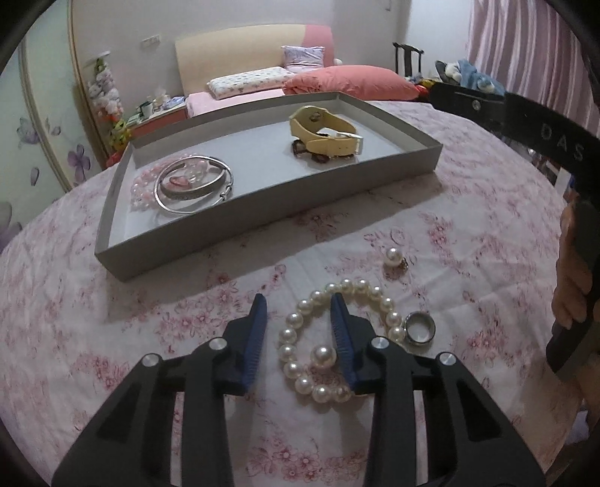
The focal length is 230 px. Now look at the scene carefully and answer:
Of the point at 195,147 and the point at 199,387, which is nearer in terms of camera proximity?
the point at 199,387

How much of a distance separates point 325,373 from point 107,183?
33.7cm

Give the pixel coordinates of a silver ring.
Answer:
(420, 330)

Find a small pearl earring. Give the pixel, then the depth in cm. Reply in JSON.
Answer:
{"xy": [393, 257], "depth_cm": 14.3}

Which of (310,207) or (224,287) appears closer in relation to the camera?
(224,287)

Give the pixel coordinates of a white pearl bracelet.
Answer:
(300, 311)

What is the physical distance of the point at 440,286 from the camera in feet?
0.434

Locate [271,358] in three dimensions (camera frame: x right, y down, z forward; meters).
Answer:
(-0.015, 0.059, 0.109)

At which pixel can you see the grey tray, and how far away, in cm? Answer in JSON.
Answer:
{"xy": [270, 210], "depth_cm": 15.5}

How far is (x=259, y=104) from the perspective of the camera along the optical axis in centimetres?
27.6

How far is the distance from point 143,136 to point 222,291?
0.826ft

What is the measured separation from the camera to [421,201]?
7.33 inches

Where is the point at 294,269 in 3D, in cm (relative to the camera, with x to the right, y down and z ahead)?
(-0.3, 1.5, 14.3)

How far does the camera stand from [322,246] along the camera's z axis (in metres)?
0.155

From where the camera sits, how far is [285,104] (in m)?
0.291

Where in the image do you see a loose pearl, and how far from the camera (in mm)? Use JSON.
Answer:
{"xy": [323, 356], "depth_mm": 103}

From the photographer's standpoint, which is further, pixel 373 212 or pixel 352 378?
pixel 373 212

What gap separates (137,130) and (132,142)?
1.624 m

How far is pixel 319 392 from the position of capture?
95 millimetres

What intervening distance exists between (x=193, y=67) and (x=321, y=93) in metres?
1.823

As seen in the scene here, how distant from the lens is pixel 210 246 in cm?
15.5

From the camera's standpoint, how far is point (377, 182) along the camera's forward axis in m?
0.187
